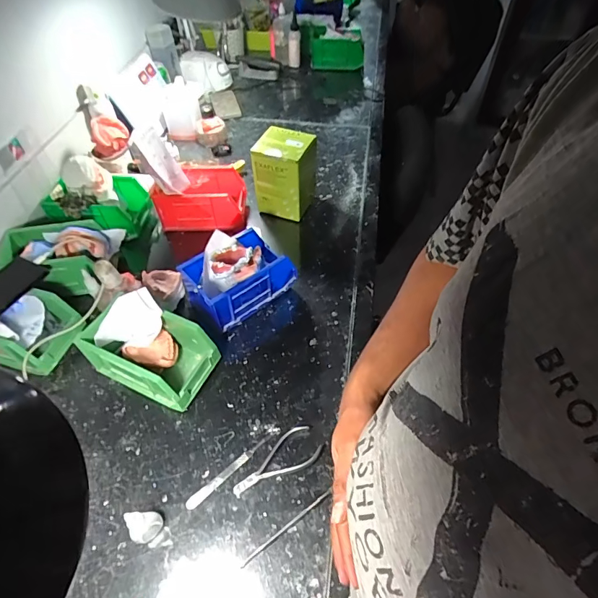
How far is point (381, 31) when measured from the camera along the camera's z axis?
1.359 m

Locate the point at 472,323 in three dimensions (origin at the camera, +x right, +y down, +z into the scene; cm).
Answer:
(9.3, 1.3, 21.6)

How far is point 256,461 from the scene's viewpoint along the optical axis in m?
0.534

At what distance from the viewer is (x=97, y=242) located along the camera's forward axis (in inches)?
26.90

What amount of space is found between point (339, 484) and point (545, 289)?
262mm

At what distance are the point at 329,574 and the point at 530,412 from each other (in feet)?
1.281

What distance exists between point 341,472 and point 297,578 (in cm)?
18.1

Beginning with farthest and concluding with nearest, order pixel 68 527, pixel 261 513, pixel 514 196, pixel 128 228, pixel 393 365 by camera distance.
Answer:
pixel 128 228 → pixel 261 513 → pixel 393 365 → pixel 514 196 → pixel 68 527

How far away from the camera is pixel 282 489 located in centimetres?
51.4

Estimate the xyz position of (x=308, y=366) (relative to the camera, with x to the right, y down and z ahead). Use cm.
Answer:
(1.5, 10.4, 62.3)

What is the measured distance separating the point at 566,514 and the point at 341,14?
4.620 feet

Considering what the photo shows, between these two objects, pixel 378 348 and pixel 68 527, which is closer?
pixel 68 527

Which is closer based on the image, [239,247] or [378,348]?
[378,348]

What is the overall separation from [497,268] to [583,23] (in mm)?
2238

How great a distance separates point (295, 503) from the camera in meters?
0.503

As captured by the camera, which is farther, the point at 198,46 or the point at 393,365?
the point at 198,46

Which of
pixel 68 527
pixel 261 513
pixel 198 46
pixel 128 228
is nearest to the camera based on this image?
pixel 68 527

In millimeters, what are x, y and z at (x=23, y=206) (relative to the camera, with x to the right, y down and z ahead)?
(-534, -180, 783)

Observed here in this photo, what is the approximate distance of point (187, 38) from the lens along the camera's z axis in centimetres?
100.7

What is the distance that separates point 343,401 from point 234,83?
0.984 metres

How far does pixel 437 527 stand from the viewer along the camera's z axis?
0.725ft

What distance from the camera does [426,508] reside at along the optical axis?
0.234 meters

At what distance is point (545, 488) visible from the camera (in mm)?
164
